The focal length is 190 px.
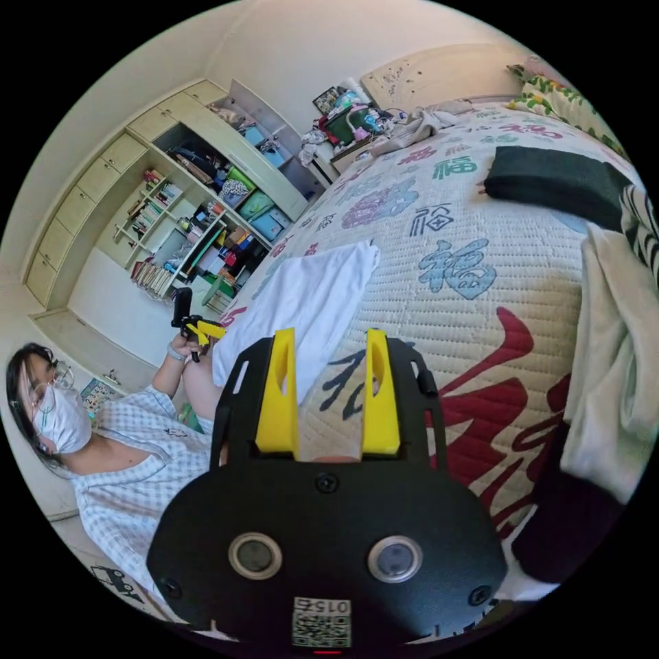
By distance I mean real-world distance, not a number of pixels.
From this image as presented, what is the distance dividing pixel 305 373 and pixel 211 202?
2.52m

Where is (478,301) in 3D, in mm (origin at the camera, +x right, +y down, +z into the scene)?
(134, -31, 144)

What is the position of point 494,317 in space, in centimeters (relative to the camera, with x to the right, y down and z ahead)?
(13.8, -1.5, 12.9)

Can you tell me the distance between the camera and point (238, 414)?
6.8 centimetres

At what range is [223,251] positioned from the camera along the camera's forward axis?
7.000 feet

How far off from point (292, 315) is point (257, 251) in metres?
2.13

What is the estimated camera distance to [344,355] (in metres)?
0.22

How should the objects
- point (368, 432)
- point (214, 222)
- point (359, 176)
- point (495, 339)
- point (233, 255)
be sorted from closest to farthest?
point (368, 432)
point (495, 339)
point (359, 176)
point (214, 222)
point (233, 255)

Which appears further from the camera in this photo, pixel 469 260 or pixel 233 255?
pixel 233 255

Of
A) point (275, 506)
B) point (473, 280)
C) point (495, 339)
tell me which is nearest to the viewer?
point (275, 506)

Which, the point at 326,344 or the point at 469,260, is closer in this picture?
the point at 469,260

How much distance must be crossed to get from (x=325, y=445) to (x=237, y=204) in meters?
2.58

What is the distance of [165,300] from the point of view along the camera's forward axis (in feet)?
5.58

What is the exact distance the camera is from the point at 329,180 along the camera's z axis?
169.5 centimetres

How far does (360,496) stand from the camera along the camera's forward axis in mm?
41

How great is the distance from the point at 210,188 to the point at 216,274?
3.459ft

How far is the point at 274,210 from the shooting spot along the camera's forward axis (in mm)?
2127

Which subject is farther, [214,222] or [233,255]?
[233,255]

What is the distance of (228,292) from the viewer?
2071mm

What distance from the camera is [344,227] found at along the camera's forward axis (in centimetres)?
38.7

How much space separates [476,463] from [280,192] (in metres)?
2.79

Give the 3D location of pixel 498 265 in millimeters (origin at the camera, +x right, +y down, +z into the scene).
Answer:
(164, -69, 140)

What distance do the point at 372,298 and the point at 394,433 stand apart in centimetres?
19.8
